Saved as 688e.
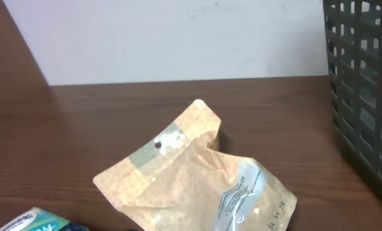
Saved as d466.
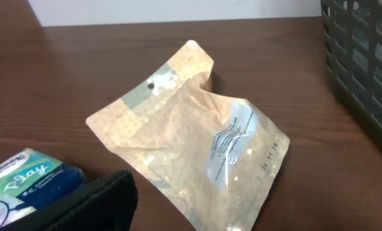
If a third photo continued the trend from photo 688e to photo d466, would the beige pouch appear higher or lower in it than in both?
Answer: higher
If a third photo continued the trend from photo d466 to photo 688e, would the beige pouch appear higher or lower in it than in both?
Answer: lower
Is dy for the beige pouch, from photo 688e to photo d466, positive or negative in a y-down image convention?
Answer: negative
